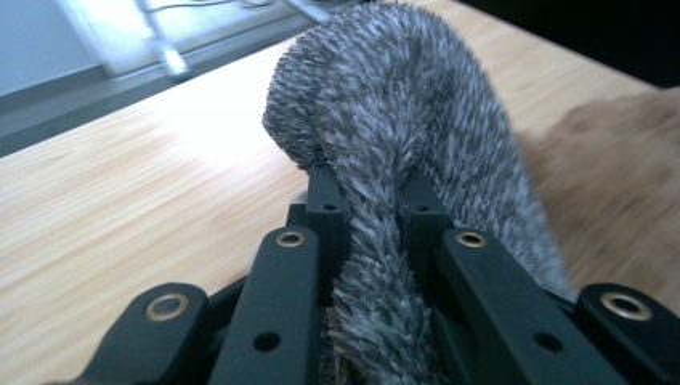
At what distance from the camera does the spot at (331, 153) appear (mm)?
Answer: 101 millimetres.
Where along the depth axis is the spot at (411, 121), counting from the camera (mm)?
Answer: It's roughly 103 millimetres from the lens.
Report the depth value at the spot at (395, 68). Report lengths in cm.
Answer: It's about 10.7 centimetres away.
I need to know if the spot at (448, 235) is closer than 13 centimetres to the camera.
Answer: yep
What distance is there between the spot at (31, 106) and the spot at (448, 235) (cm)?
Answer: It comes to 178.0 centimetres.
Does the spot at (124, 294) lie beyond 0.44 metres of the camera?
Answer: nope
